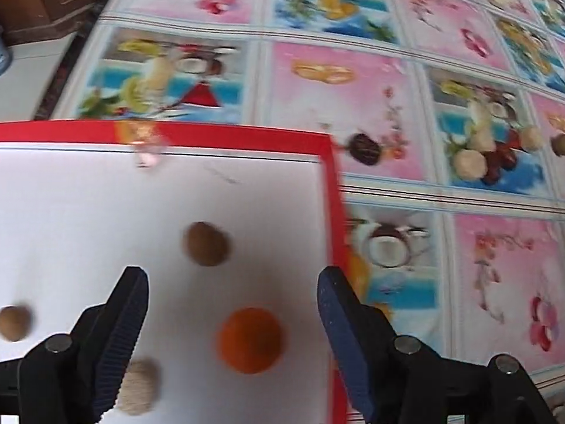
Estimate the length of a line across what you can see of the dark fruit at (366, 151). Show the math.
Real size: about 2.7 cm
Endpoints: (349, 139), (379, 160)
Apparent size = sqrt((379 - 349)^2 + (160 - 139)^2) = 37 px
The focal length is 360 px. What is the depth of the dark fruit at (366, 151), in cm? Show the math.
Distance = focal length * real size / apparent size = 360 * 2.7 / 37 = 26.3 cm
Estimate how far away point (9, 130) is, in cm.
22.2
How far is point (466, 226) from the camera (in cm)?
22.5
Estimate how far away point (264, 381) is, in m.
0.17
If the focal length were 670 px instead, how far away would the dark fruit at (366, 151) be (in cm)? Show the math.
Distance = focal length * real size / apparent size = 670 * 2.7 / 37 = 48.9 cm
